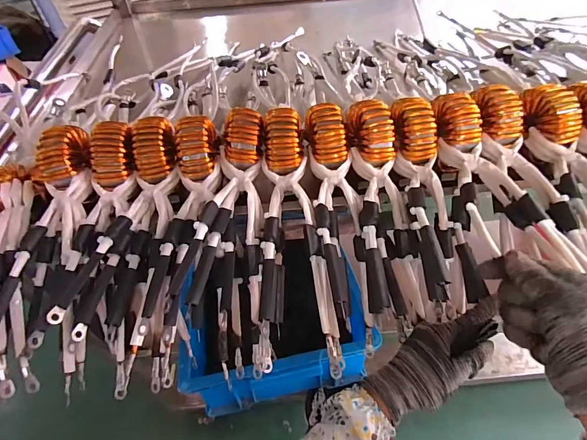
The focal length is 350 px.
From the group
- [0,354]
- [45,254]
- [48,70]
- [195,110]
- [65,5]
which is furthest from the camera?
[65,5]

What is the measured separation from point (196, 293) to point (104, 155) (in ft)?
0.65

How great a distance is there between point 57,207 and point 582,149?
60.3cm

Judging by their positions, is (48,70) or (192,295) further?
(48,70)

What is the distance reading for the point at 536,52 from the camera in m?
0.56

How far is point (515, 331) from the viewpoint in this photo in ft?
0.98

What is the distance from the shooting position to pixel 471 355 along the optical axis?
0.35 m

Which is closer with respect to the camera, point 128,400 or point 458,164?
point 458,164

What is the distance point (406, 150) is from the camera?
0.40 metres

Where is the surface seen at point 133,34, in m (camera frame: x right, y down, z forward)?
(-0.422, -0.487, 0.930)

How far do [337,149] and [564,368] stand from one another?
27.8 cm

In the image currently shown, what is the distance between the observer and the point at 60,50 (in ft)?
2.60

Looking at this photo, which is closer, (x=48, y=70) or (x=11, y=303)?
(x=11, y=303)

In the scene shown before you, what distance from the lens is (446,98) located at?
41.4 centimetres

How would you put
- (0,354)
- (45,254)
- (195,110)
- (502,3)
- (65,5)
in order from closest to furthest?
(0,354) < (45,254) < (195,110) < (502,3) < (65,5)

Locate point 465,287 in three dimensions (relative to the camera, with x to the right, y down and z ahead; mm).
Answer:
(189, 74, 388)

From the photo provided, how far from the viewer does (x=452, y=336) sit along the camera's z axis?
35.6cm

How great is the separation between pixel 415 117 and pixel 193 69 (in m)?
0.43

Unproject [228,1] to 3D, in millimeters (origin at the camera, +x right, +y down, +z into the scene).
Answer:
(-242, -813, 1312)

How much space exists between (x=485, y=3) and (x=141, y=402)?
172.5 centimetres

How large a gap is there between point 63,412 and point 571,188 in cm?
144.9

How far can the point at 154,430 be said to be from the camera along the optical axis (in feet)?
3.46

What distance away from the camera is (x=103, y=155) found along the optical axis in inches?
15.51
